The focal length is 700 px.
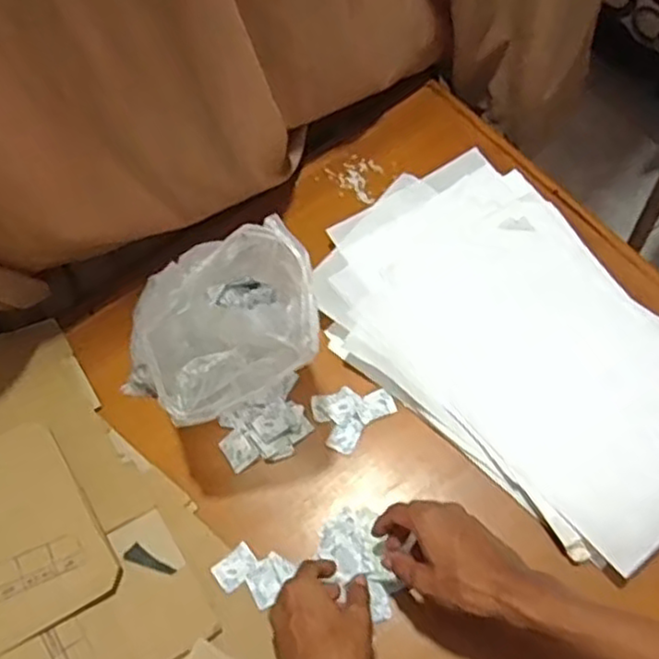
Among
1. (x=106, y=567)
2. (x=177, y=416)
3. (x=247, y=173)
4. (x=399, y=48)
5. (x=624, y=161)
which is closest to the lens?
(x=177, y=416)

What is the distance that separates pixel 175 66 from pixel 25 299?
0.289 meters

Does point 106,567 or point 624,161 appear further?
point 624,161

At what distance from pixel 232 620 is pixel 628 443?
0.413 metres

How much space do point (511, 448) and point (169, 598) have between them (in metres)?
0.354

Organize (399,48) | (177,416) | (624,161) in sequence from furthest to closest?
1. (624,161)
2. (399,48)
3. (177,416)

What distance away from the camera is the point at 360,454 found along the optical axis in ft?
2.376

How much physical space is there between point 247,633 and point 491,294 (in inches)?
16.76

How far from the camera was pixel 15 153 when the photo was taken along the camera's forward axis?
1.862ft

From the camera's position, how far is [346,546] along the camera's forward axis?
0.675m

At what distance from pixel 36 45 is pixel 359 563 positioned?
51.2 centimetres

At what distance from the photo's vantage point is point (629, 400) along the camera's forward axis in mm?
700

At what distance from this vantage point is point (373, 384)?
29.43 inches

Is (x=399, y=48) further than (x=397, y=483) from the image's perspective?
Yes

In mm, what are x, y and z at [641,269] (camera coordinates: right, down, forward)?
(349, -67, 785)

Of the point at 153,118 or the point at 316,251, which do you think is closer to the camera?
the point at 153,118

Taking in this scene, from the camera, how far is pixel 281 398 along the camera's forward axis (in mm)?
741

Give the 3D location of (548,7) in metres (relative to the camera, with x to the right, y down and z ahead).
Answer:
(0.228, -0.335, 0.734)

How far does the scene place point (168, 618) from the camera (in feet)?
2.110

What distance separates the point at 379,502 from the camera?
27.58 inches

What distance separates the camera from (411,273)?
777mm

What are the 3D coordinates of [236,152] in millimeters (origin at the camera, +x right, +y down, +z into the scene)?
(-92, -176, 700)

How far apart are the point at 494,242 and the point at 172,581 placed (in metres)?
0.491
